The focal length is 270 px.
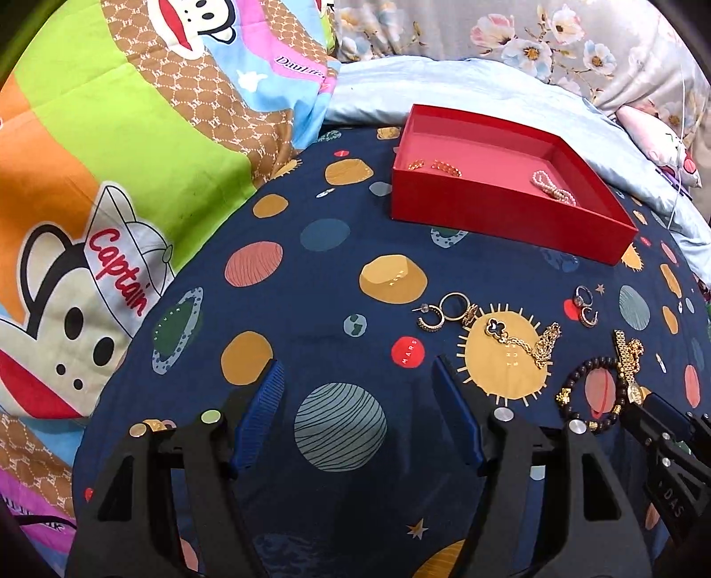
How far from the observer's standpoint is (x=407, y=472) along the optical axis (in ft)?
0.36

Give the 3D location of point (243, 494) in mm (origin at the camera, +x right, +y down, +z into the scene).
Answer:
(-58, 107, 103)

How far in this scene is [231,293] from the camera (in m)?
0.19

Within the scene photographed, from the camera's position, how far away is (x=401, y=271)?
0.19 metres

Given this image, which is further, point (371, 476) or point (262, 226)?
point (262, 226)

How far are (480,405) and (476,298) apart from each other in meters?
0.11

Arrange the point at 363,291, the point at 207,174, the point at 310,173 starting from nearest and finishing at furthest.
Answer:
the point at 363,291 → the point at 207,174 → the point at 310,173

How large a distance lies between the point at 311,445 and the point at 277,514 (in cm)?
4.4

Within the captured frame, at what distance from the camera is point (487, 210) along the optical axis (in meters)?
0.19

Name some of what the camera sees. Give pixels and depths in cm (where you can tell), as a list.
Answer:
- light blue blanket (467, 89): 48.9 cm
- gold bangle (445, 167)
- dark bead bracelet (591, 395)
- pearl bracelet (553, 187)
- cartoon monkey quilt (111, 177)
- red tray (497, 213): 19.0 cm

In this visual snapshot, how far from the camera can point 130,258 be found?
0.539 ft

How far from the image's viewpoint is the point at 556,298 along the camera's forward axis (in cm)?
16.7

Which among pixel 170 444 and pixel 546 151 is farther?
pixel 546 151

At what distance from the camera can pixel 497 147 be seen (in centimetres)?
33.2

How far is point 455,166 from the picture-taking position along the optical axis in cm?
28.6

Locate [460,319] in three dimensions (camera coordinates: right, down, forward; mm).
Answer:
(67, 19, 164)

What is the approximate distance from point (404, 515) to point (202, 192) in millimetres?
285

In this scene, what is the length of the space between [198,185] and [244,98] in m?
0.23
